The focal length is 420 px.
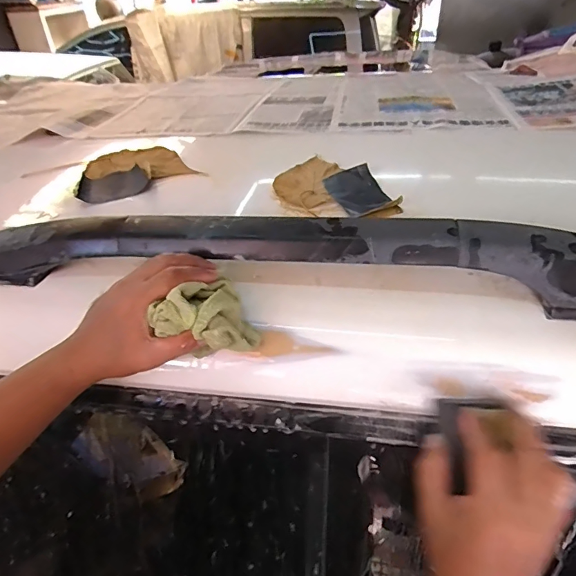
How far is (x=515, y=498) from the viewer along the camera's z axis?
30.8 centimetres

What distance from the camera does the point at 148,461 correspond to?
18.46 inches

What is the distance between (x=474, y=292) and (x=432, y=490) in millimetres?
191

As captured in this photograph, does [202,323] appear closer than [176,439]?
Yes

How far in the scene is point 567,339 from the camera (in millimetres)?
378

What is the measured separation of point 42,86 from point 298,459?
150.9 cm

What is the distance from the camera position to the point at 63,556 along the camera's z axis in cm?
52.5

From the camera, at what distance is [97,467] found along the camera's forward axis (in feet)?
1.583

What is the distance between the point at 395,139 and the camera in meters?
0.703

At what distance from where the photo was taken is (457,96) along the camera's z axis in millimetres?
874

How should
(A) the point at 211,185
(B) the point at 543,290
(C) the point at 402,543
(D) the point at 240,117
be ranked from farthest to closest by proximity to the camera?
(D) the point at 240,117
(A) the point at 211,185
(C) the point at 402,543
(B) the point at 543,290

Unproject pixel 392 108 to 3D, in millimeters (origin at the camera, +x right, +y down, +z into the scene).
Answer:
(207, -356, 839)

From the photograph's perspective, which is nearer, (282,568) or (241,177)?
(282,568)

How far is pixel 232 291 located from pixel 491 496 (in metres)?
0.276

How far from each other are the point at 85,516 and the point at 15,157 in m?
0.739

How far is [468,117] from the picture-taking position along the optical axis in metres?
0.760

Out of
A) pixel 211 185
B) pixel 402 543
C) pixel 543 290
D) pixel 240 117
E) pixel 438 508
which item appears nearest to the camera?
pixel 438 508

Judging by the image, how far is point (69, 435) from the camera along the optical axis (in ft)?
1.559

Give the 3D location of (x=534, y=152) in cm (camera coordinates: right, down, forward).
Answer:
(37.6, -20.6, 64.7)

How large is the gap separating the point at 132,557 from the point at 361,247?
45.2cm

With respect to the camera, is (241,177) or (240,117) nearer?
(241,177)

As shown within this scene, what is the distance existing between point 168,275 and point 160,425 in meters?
0.174

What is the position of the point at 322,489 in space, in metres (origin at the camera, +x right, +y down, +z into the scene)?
(0.036, 0.208, 0.439)
